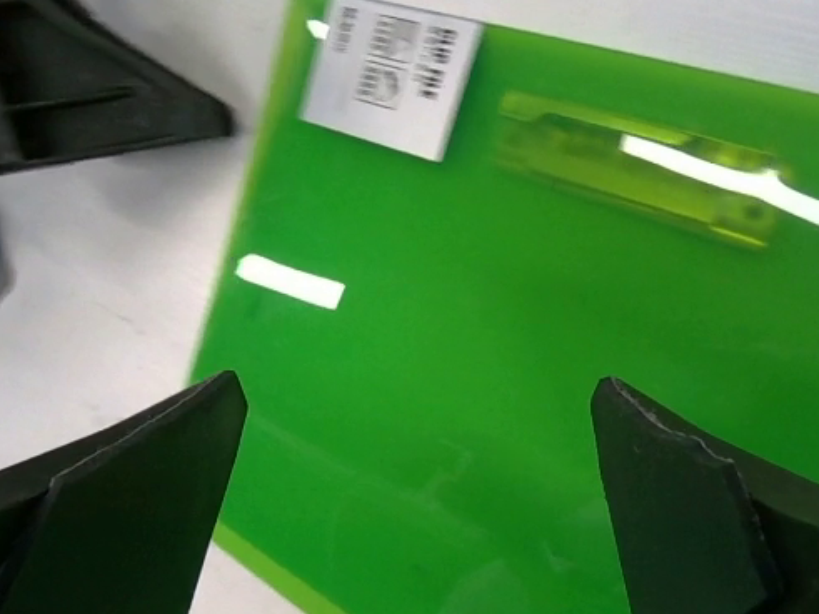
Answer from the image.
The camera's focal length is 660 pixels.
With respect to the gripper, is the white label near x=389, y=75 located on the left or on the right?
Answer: left
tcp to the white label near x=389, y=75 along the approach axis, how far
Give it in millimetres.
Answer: 160
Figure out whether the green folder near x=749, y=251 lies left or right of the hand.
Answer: right
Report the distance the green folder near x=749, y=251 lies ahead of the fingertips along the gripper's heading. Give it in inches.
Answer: 2.7
